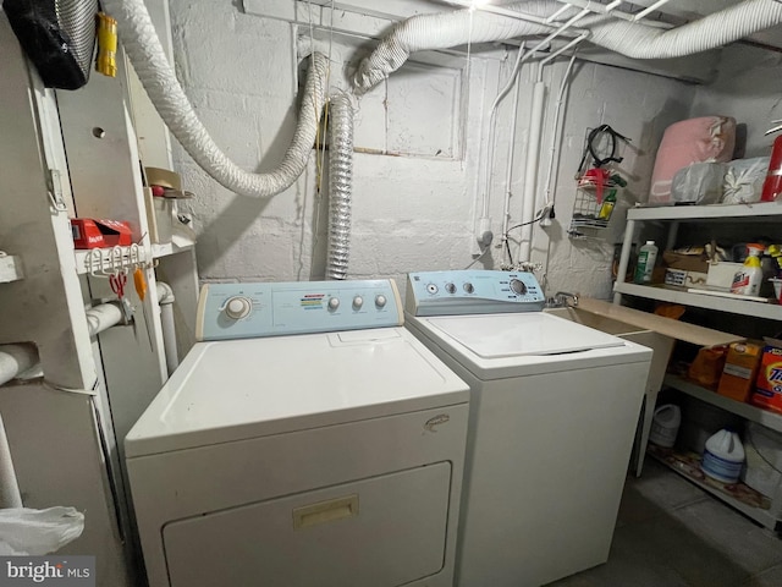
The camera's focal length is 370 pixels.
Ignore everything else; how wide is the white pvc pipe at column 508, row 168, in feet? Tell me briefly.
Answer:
0.1 feet
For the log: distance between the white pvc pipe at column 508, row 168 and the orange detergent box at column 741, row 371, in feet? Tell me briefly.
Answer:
~3.6 feet
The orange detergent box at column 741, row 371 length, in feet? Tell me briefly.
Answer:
Roughly 0.7 feet.
